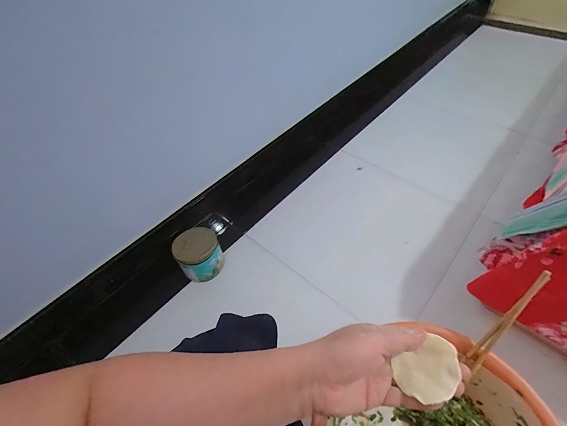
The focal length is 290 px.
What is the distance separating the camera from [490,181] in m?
1.143

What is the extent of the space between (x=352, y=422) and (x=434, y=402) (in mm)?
239

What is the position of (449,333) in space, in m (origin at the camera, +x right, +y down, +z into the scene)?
(0.238, 0.172, 0.423)

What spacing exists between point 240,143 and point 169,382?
83.5 centimetres

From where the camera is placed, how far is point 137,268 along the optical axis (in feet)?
3.095

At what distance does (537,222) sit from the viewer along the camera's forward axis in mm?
617

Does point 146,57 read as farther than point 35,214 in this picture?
No

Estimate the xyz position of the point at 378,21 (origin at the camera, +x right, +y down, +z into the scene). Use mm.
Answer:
(441, -884, 1363)

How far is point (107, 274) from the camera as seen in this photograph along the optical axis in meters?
0.870

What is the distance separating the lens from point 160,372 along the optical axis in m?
0.263

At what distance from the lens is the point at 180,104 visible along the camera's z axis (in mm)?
633

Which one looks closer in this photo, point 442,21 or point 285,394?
point 285,394

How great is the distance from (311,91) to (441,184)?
25.08 inches

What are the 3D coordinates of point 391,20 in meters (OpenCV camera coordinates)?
(0.527, -0.936, 1.433)

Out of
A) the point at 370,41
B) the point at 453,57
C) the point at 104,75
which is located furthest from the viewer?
the point at 453,57

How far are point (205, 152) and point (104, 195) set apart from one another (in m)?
0.290

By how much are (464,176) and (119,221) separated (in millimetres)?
1237

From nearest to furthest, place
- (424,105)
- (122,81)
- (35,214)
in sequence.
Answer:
(122,81) → (35,214) → (424,105)

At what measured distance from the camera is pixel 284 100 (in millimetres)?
1091

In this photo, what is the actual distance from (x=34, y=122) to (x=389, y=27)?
5.182ft

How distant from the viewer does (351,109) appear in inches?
56.55

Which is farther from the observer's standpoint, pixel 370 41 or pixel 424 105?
pixel 424 105

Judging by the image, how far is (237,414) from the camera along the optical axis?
250 mm
